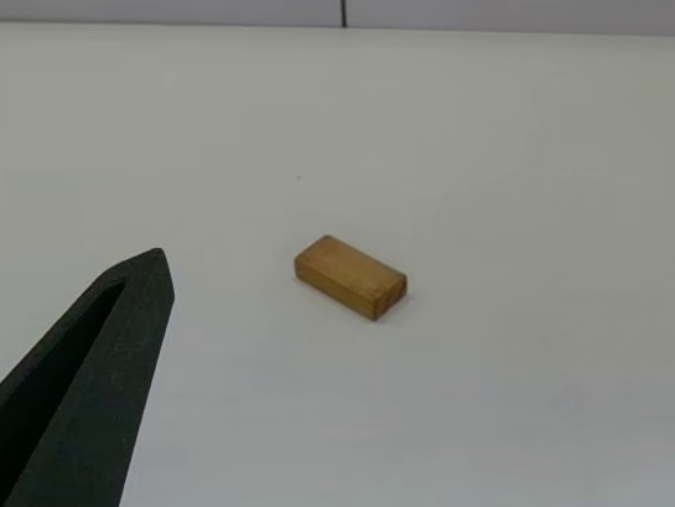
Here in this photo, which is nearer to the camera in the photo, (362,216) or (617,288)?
(617,288)

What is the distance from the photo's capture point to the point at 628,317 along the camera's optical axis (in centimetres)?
42.1

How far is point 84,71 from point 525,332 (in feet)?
1.456

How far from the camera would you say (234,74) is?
662 millimetres

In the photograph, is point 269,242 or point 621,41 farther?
point 621,41

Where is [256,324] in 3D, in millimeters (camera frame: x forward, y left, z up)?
(433, 42, -38)

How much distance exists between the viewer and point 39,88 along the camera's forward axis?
0.659 meters

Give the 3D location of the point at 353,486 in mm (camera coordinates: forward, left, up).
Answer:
(347, -8, -103)

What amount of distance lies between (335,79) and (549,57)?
18.1 cm

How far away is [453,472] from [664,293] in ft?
0.574

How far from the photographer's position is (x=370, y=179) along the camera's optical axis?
0.538 m

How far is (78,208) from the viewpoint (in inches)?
20.65

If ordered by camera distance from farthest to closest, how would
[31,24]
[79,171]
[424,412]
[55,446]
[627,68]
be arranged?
1. [31,24]
2. [627,68]
3. [79,171]
4. [424,412]
5. [55,446]

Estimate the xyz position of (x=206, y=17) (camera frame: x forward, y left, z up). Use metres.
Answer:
(0.707, 0.110, 0.199)

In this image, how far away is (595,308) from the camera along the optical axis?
16.83 inches

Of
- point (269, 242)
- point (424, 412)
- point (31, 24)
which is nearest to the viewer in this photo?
point (424, 412)

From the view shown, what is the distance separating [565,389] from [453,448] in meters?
0.067

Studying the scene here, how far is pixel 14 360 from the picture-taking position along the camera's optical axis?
41.7 cm

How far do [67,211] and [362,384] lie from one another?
241 mm

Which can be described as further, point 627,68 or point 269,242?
point 627,68

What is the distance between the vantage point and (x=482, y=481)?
1.129 feet

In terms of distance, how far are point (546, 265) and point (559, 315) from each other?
4.2 centimetres

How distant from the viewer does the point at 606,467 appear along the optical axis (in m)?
0.346
